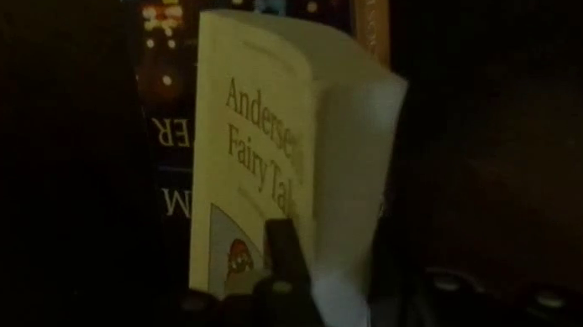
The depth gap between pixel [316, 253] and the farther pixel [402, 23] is 9.4 centimetres.
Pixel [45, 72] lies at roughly 33.7 centimetres from the camera.
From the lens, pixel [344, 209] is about 15.2 centimetres away.
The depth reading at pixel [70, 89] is 33.4 centimetres.
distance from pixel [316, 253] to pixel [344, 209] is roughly 1.3 centimetres
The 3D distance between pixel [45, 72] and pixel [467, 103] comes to 22.6 centimetres.
